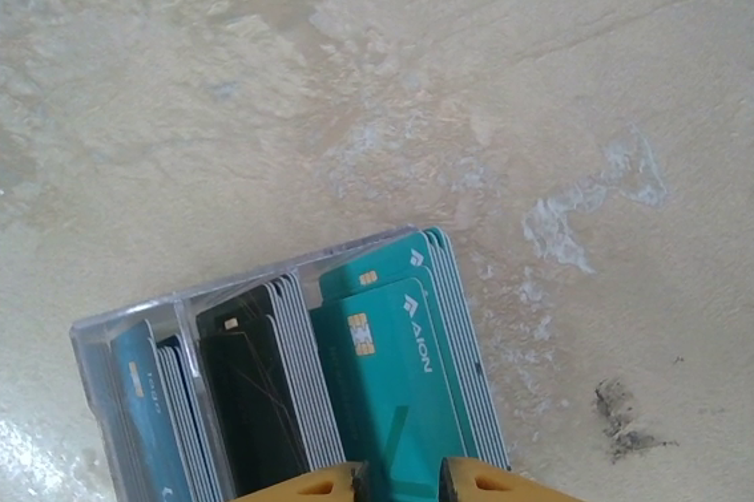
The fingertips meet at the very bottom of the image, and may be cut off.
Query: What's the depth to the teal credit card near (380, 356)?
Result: 13.1cm
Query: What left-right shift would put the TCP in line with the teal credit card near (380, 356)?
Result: left by 0.7cm
